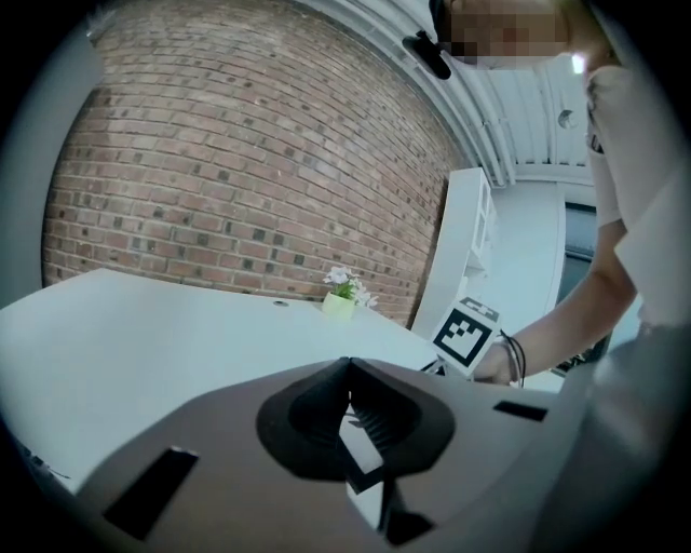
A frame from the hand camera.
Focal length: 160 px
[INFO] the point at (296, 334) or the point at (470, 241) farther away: point at (470, 241)
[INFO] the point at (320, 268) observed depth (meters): 0.73
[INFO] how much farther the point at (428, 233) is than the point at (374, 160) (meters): 0.39
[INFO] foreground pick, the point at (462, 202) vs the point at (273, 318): point at (273, 318)
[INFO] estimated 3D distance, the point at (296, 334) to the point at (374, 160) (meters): 0.89
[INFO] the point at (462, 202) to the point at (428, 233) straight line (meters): 0.35
